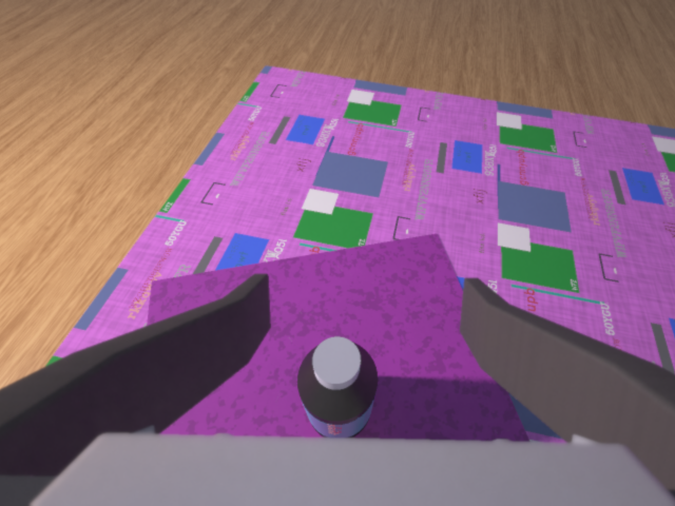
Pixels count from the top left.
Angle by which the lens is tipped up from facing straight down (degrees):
35°
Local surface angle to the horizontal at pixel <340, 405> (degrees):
58°
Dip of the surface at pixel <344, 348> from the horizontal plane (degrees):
0°
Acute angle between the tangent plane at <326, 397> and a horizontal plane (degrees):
58°
